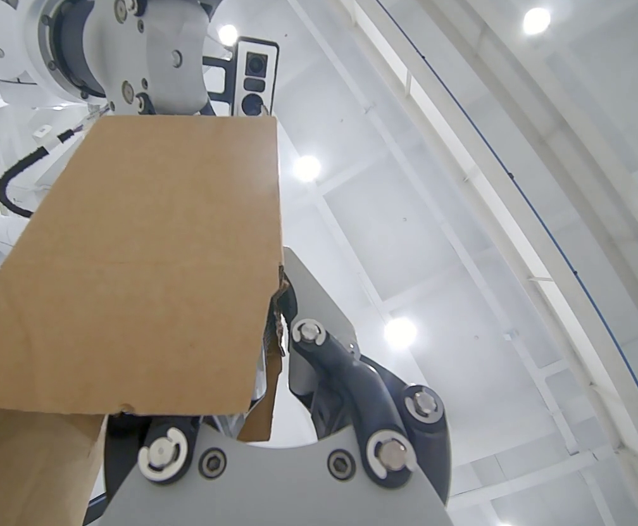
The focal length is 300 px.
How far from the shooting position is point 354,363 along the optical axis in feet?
0.280

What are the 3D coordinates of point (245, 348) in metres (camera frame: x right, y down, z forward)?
(-0.017, 0.021, 0.072)

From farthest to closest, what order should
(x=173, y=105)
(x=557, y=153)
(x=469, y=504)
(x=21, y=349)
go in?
(x=469, y=504) → (x=557, y=153) → (x=173, y=105) → (x=21, y=349)

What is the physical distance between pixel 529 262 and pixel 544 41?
9.958 feet

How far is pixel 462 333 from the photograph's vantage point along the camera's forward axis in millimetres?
5020

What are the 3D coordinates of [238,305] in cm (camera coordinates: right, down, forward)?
(-2.0, 1.1, 7.7)

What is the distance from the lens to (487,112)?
4.411 m

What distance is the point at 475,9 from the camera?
401.1 cm

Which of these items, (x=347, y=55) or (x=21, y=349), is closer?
(x=21, y=349)

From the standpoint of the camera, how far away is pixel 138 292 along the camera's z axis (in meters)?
0.073

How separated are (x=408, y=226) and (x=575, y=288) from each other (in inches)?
89.25

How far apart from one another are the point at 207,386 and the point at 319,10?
659.8cm

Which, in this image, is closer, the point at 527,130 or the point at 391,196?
the point at 527,130

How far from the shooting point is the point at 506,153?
4381 millimetres

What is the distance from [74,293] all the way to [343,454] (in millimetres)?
76

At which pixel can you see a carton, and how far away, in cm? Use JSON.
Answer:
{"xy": [135, 266], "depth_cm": 7.7}

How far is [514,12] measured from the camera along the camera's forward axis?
4.195 metres

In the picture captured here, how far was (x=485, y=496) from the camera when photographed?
15.334 ft
